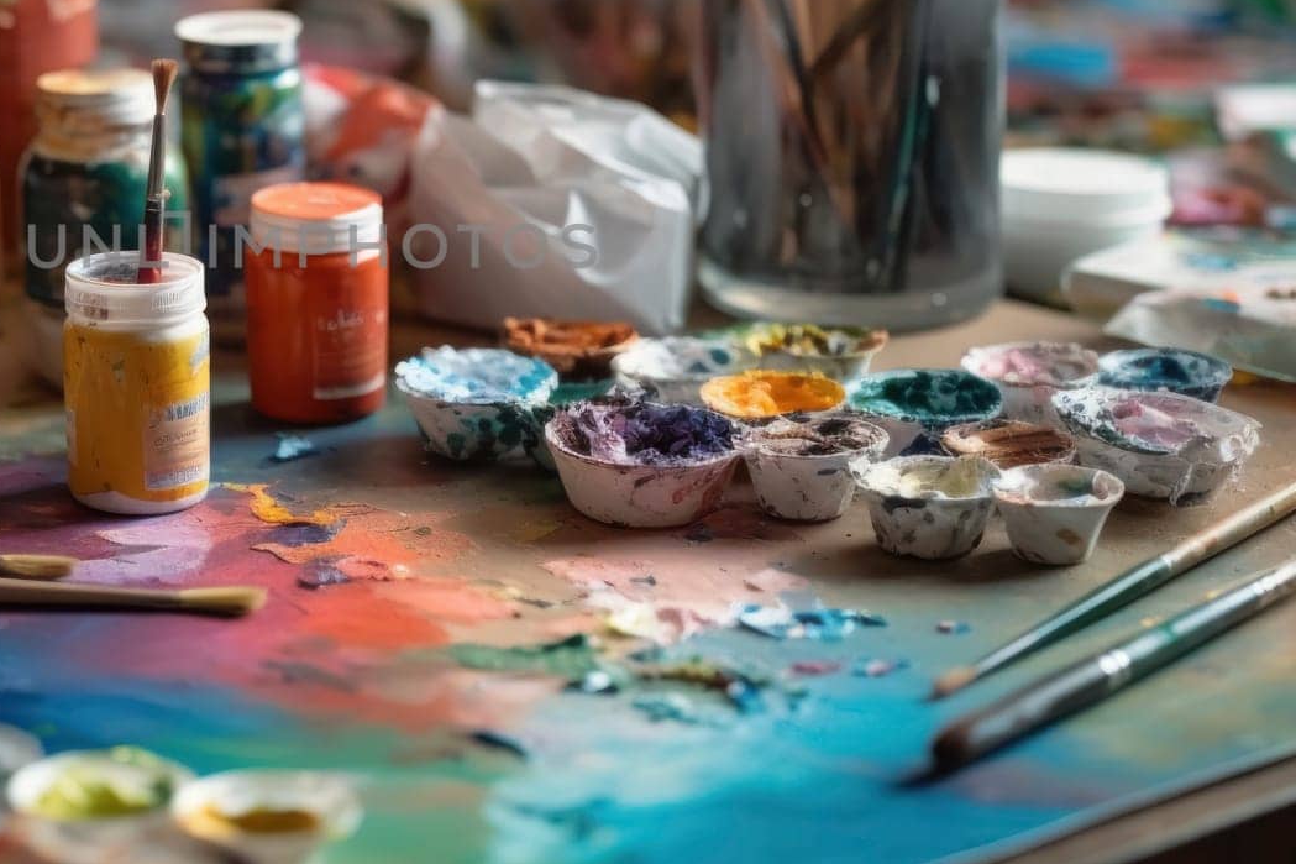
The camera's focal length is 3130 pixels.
the paint-stained paper at column 554, row 208 z-depth: 1.000 meters.
straight-line distance the blue paint jar at column 239, row 127 to point column 63, row 4: 0.123 meters.
estimated 3D distance, point column 40, row 642 to the brush holder cup at column 850, row 135: 0.326 meters.
depth at the brush holder cup: 0.980 meters.
